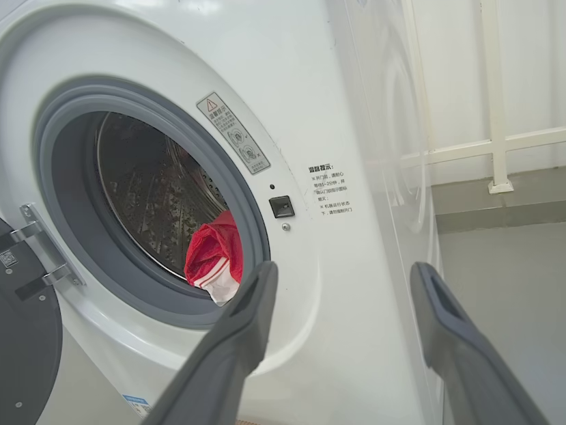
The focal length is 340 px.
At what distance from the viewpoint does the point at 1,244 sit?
47.4cm

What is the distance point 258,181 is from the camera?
0.33 m

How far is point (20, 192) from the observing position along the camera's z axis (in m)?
0.49

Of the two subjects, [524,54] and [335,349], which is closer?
[335,349]

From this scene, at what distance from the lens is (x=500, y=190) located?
89.1cm

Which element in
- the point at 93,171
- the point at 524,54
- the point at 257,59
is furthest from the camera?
the point at 524,54

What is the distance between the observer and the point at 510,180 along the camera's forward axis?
0.94 metres

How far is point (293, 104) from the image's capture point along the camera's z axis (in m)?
0.26

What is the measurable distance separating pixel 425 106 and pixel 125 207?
800 mm

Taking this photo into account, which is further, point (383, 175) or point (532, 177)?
point (532, 177)

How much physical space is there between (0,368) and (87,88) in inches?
14.79

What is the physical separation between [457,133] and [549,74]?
26.8 centimetres

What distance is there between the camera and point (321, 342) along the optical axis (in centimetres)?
36.4

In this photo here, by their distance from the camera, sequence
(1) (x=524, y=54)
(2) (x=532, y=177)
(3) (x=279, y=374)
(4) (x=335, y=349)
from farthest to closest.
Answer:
(2) (x=532, y=177) > (1) (x=524, y=54) > (3) (x=279, y=374) > (4) (x=335, y=349)

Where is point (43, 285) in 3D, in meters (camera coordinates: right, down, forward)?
(-0.332, 0.103, 0.508)

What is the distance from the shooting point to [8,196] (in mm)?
494

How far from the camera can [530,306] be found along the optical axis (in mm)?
617

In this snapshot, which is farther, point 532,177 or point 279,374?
point 532,177

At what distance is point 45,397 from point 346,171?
1.760ft

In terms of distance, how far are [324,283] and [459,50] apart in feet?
2.73

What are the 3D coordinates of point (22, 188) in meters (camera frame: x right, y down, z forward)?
(-0.341, -0.031, 0.484)

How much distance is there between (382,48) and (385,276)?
0.24 m

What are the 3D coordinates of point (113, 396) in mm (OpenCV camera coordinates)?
(-409, 449, 857)
